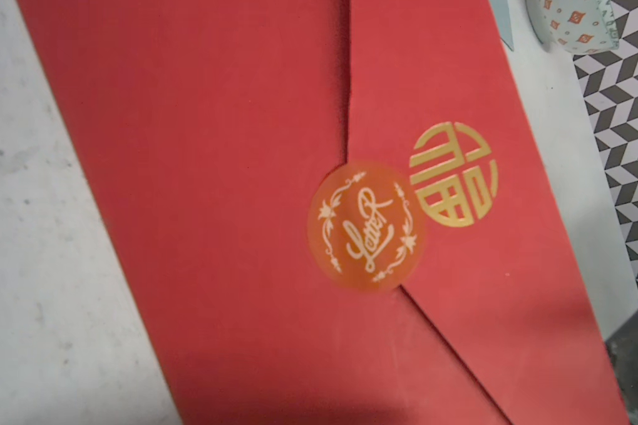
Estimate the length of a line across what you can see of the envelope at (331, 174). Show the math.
True size ≈ 10.8 cm
Endpoints: (118, 255), (520, 104)
Size in pixels = √((520 − 118)² + (255 − 104)²) = 429 px
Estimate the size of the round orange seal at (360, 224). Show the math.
True size ≈ 3.0 cm
Endpoints: (308, 220), (423, 231)
Size in pixels = √((423 − 308)² + (231 − 220)²) = 116 px
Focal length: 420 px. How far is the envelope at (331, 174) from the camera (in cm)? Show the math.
Distance = focal length × true size / size in pixels = 420 × 10.8 / 429 = 10.6 cm
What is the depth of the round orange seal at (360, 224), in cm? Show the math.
Distance = focal length × true size / size in pixels = 420 × 3.0 / 116 = 10.9 cm
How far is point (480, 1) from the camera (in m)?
0.112
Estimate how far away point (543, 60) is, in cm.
42.0
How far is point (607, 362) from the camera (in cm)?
11.9
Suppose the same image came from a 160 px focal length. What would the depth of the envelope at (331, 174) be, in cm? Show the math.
Distance = focal length × true size / size in pixels = 160 × 10.8 / 429 = 4.0 cm
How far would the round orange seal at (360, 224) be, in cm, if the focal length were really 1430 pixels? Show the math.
Distance = focal length × true size / size in pixels = 1430 × 3.0 / 116 = 37.0 cm
